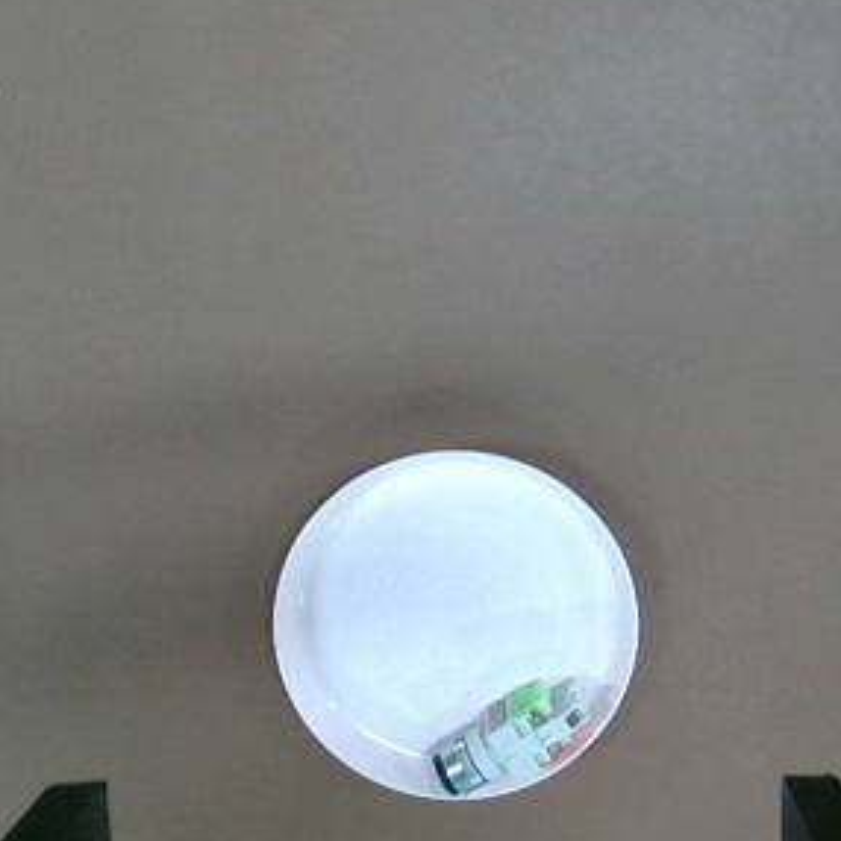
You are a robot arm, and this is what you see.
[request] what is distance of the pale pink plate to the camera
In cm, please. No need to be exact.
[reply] I'd estimate 58 cm.
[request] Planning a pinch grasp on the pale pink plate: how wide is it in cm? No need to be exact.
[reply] I'd say 19 cm.
